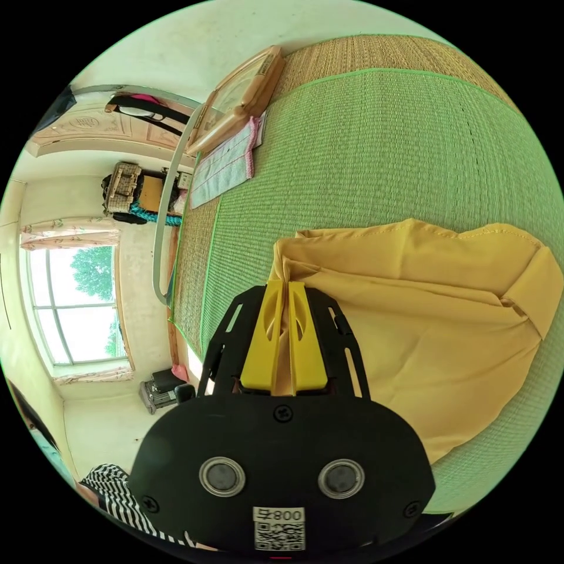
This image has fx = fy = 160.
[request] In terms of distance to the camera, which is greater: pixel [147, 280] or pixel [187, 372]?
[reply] pixel [187, 372]
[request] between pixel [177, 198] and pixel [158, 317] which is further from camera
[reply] pixel [158, 317]
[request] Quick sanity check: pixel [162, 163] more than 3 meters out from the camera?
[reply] no
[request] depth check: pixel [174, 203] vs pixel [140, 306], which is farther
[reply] pixel [140, 306]
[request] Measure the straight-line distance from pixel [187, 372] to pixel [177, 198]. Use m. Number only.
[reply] 3.66
